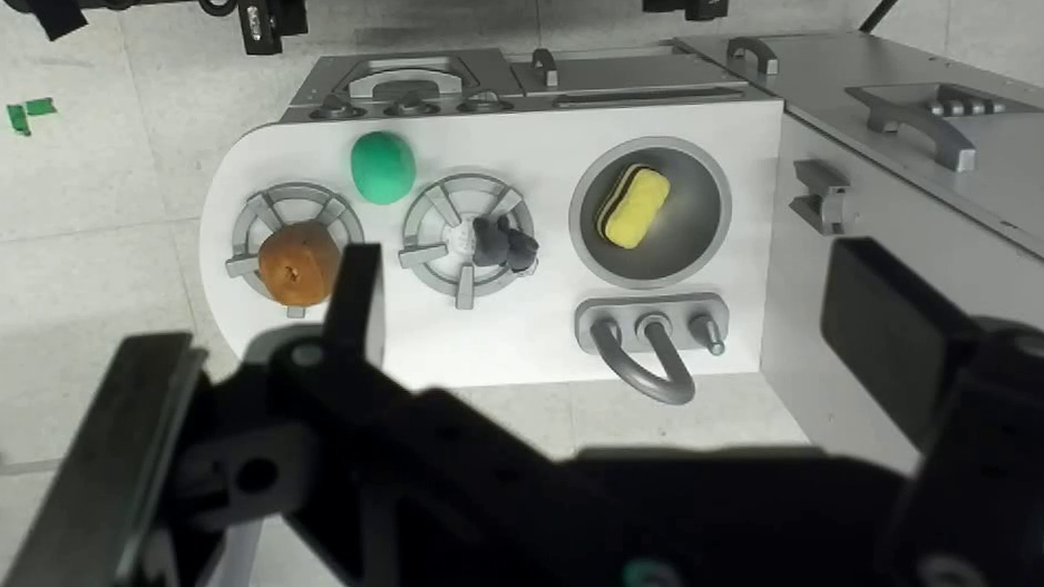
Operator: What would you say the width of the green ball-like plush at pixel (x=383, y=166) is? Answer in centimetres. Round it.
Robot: Probably around 6 cm.
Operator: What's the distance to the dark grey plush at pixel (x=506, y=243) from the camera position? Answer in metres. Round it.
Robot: It's 0.82 m away.
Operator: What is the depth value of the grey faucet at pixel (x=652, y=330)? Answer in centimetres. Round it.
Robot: I'd estimate 84 cm.
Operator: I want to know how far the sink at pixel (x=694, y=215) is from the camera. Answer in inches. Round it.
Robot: Roughly 33 in from the viewpoint.
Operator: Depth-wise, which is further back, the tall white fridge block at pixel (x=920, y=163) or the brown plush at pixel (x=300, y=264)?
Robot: The brown plush, it's more distant.
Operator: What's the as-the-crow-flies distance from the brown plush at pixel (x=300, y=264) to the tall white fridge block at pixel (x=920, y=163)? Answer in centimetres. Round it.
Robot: I get 54 cm.
